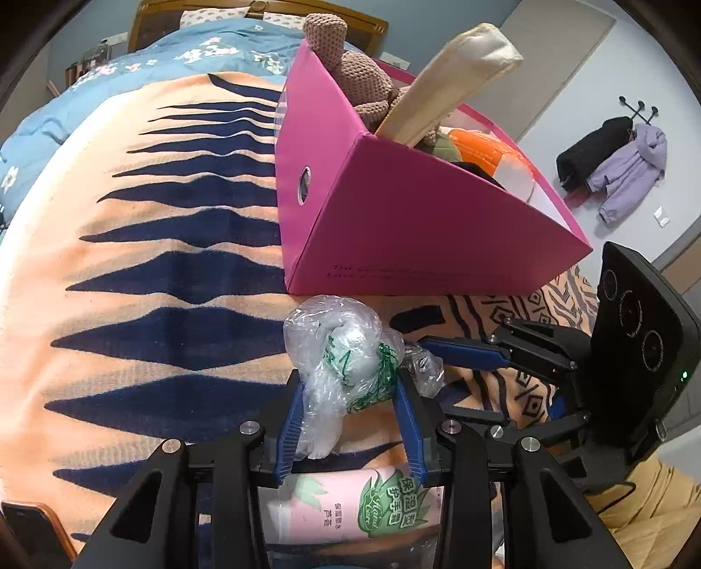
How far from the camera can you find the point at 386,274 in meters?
0.16

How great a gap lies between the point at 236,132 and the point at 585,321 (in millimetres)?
594

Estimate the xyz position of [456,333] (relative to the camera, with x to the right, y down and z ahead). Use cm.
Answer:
(8.1, 1.9, 19.9)

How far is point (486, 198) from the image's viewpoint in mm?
108

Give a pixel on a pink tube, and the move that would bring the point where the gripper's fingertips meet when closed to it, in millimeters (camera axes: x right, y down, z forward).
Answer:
(350, 503), offset (-1, 47, -38)

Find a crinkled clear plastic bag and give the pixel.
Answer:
(345, 373)

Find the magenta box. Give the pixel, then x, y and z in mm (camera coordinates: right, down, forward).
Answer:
(415, 227), at (30, -39, 122)

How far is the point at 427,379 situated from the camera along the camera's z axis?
0.12 m

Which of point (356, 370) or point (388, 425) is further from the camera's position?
point (388, 425)

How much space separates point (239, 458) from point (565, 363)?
180 millimetres

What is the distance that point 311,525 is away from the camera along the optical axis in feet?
0.26

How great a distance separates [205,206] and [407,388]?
0.17 m

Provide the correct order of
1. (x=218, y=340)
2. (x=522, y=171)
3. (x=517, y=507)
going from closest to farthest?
(x=517, y=507) → (x=218, y=340) → (x=522, y=171)

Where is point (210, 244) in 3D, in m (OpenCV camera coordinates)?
(-0.088, -0.040, 0.147)

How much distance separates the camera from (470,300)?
0.739 ft

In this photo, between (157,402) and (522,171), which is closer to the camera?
(157,402)

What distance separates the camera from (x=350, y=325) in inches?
4.30

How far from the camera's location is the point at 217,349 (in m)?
0.12

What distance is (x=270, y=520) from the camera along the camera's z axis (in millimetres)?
76

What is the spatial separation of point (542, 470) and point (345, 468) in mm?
99
